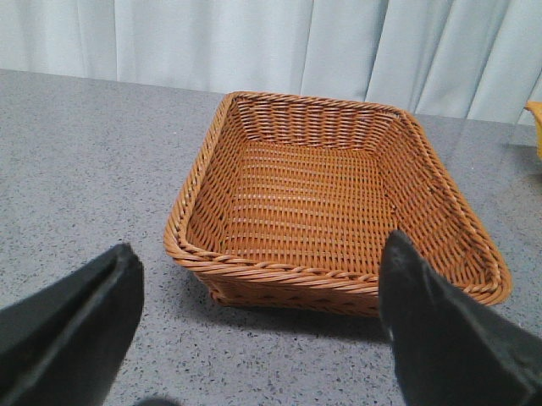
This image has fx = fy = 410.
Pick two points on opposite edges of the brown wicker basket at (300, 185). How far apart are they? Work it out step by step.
True span ≈ 24.1 cm
Opposite edges: (179, 194), (475, 216)
Span in pixels = √((475 − 179)² + (216 − 194)²) = 297 px
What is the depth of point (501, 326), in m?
0.07
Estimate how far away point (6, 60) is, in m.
0.70
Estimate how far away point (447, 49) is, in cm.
68.7
